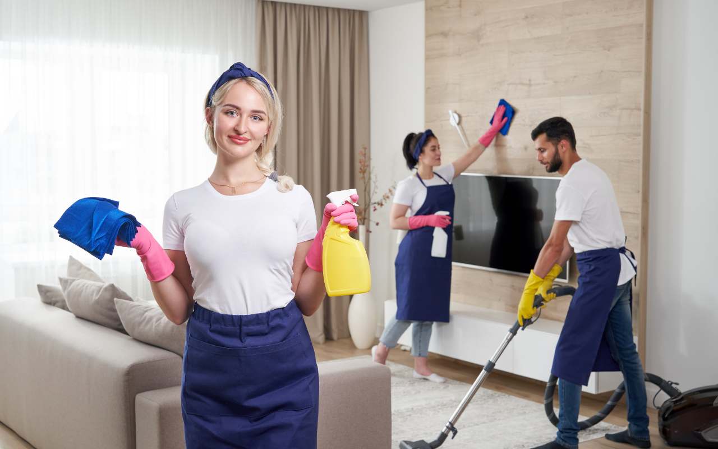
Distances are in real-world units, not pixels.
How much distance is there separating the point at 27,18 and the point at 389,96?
2.64m

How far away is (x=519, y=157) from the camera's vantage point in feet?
15.9

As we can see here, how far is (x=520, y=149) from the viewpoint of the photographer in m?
4.84

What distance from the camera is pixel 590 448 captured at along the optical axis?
3.59 meters

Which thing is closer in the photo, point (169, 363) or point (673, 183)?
point (169, 363)

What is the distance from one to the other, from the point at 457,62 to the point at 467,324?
1.80 metres

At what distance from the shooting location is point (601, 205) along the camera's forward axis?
341 cm

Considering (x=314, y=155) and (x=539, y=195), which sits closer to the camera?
(x=539, y=195)

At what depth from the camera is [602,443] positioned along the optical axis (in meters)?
3.66

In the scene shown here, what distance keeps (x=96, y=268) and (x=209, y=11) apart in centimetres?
201

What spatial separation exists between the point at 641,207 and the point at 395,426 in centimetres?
176

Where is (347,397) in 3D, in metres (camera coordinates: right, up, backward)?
(-0.04, -0.64, -2.85)

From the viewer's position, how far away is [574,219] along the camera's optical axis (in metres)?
3.39

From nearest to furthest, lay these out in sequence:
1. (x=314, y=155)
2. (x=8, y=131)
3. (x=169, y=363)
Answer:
(x=169, y=363) → (x=8, y=131) → (x=314, y=155)

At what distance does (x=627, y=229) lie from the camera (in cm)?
423

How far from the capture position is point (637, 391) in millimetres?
3568

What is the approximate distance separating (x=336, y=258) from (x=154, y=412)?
3.48 feet

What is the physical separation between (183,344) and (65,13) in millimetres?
3093

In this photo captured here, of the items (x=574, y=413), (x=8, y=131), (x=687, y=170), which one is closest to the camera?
(x=574, y=413)

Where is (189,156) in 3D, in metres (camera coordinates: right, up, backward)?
(-1.23, 0.50, -5.56)

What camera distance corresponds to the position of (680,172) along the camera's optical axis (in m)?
4.06

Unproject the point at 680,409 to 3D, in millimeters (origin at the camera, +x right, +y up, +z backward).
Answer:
(1487, -857, -3535)

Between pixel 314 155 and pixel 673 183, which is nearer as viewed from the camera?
pixel 673 183
